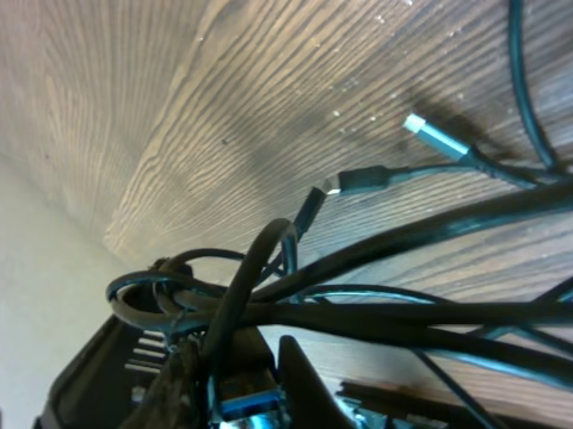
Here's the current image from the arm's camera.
is pixel (350, 365) nearer to camera compared to pixel (285, 42)
No

is pixel (198, 222) nearer to camera compared to pixel (400, 154)
No

is pixel (564, 125) nearer to camera compared to pixel (137, 210)
Yes

